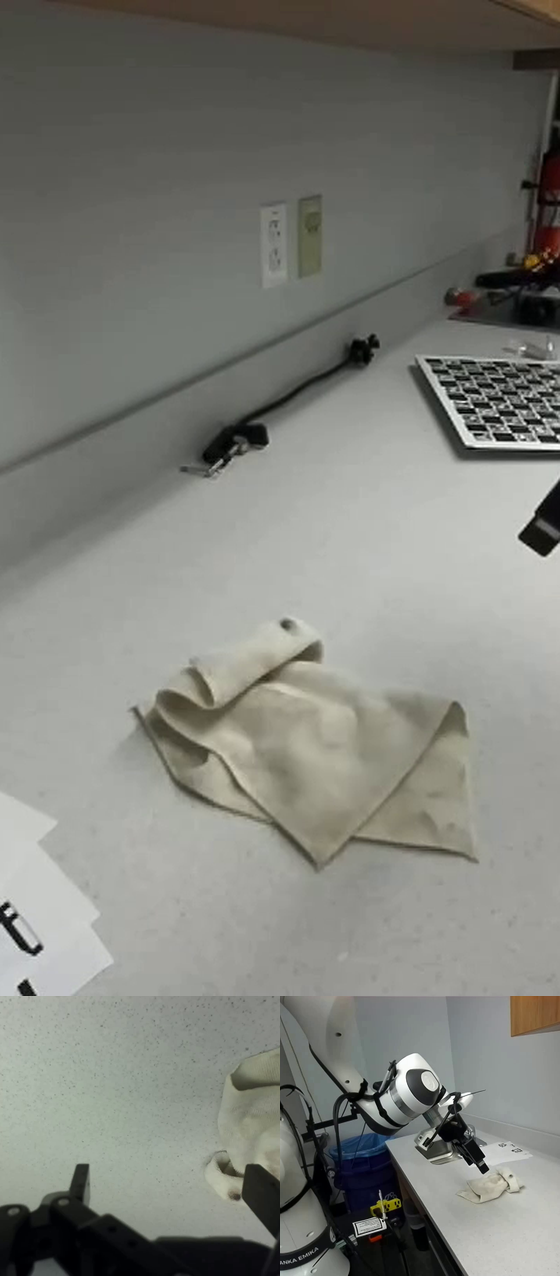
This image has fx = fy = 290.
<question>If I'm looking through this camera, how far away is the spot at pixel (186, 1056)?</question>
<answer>11.4 inches</answer>
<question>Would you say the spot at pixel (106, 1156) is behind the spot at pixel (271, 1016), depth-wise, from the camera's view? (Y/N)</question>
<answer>Y</answer>
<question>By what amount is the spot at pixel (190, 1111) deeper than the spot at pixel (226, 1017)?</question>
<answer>3.1 inches</answer>
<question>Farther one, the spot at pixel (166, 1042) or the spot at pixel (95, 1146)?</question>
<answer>The spot at pixel (95, 1146)</answer>
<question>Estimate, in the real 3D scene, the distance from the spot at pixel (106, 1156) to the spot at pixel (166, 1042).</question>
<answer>7.5 inches</answer>
